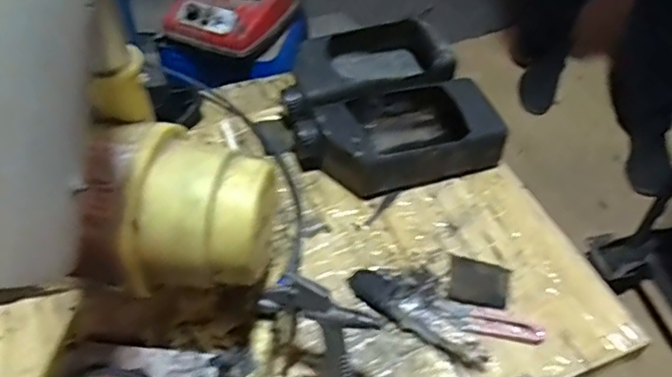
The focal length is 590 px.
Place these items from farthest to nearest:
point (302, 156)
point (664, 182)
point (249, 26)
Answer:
1. point (664, 182)
2. point (249, 26)
3. point (302, 156)

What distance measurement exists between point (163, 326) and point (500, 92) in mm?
1329

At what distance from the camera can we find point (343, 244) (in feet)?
2.034

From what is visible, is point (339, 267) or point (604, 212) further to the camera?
point (604, 212)

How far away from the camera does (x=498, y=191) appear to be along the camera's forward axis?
2.146ft

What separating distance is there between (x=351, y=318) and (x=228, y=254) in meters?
0.122

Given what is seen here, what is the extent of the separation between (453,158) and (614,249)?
618 mm

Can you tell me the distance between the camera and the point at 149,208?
15.14 inches

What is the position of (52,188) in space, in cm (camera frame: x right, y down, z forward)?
(-12.4, 0.0, 26.5)

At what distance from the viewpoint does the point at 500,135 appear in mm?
653

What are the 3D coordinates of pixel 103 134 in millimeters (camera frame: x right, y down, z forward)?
(-152, -36, 394)

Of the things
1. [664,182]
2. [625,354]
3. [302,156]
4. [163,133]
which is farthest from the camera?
[664,182]

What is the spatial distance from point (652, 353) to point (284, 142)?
830 mm

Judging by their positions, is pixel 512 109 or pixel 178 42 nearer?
pixel 178 42

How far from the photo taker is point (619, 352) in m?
0.528

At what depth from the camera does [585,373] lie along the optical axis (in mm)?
518

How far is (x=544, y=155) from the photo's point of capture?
1.500m

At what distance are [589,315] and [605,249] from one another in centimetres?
61.8

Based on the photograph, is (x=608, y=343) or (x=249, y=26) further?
(x=249, y=26)

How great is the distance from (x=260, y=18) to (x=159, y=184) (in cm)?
72.4

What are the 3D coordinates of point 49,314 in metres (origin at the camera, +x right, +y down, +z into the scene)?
(-0.262, 0.115, 0.561)

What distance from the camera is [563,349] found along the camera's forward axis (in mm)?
530

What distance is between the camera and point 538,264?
59.9cm
